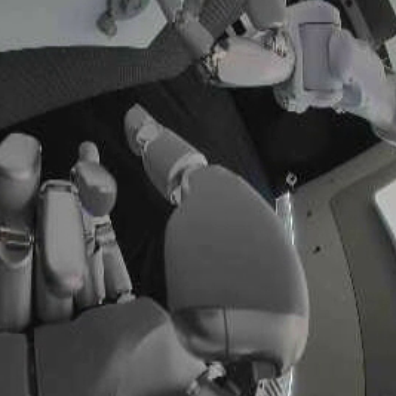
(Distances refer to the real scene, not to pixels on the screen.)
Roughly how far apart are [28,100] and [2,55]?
9.9 cm

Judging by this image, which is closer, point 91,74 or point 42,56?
point 42,56

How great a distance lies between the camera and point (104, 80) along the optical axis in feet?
1.086

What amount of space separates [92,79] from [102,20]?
14.5 centimetres

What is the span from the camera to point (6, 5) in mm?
69

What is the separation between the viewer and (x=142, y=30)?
275mm

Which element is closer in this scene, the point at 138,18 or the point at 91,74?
the point at 138,18

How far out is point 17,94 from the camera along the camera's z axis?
0.156m

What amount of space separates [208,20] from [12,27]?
1.543 feet

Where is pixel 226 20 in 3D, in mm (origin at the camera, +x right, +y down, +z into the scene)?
(115, -429, 531)

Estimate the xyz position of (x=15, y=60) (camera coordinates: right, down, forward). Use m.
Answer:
(-0.171, -0.112, 0.119)

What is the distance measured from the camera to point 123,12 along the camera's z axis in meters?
0.172

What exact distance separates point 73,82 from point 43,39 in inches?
5.06

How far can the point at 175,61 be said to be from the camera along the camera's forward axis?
573 mm

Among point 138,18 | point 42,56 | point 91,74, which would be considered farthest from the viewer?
point 91,74

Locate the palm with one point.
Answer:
[104,380]

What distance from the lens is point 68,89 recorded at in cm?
25.3

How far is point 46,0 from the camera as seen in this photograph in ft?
0.324
